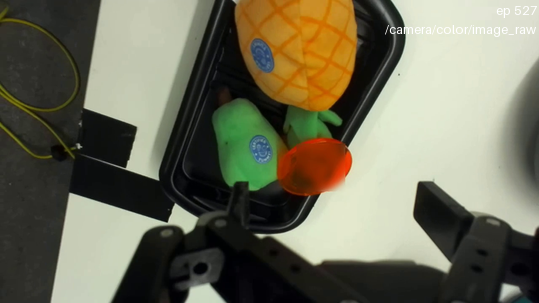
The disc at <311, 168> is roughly seventy millimetres across.
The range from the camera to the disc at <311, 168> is two hundred sixty-seven millimetres.
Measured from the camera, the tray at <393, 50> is two hundred fifty-two millimetres away.
